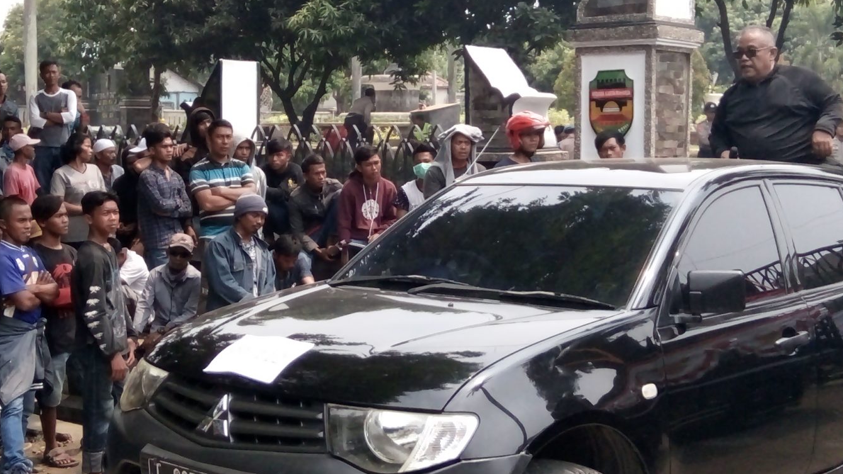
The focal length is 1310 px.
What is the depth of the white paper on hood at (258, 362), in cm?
439.5
